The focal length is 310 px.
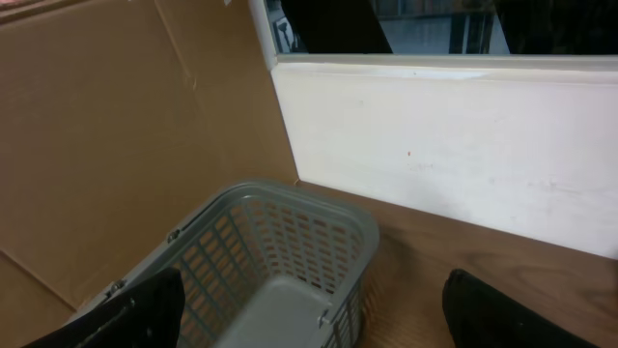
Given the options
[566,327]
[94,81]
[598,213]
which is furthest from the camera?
[598,213]

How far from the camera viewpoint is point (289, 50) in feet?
2.531

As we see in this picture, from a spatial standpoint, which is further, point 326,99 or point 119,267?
point 326,99

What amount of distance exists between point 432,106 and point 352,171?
293 millimetres

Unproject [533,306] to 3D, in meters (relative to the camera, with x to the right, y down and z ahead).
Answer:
(0.407, 0.243, 0.570)

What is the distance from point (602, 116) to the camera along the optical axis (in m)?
0.486

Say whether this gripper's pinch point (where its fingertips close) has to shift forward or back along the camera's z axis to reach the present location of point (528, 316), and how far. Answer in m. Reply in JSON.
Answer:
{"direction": "back", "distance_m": 0.032}

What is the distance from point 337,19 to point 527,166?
1.577 ft

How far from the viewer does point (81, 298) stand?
51.6cm

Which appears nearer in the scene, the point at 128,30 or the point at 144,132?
the point at 128,30

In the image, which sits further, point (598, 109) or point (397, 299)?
point (397, 299)

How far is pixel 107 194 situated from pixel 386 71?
0.559 m

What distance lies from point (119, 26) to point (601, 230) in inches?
36.32

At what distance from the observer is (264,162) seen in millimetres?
839

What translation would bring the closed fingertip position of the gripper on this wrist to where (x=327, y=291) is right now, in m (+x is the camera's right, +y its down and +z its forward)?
(0.033, 0.198, 0.527)

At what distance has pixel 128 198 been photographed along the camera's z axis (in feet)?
1.807

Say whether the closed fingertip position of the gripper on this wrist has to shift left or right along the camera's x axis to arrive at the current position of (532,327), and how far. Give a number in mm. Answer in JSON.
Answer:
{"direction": "right", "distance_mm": 44}

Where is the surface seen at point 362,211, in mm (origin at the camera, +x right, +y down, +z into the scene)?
(74, 54, 462)

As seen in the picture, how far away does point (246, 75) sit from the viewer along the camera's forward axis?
724 mm

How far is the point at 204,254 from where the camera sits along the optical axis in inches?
20.70

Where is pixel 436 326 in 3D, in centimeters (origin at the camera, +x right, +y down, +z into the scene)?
(23.1, 28.1, 57.6)

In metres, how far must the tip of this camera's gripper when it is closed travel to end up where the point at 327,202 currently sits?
0.395

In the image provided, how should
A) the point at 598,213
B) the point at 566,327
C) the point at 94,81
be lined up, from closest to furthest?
the point at 94,81
the point at 566,327
the point at 598,213

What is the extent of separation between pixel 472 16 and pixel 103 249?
75.3cm

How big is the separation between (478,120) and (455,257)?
0.976 ft

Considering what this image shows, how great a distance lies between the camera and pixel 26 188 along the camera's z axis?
16.88 inches

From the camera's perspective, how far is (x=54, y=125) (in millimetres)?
440
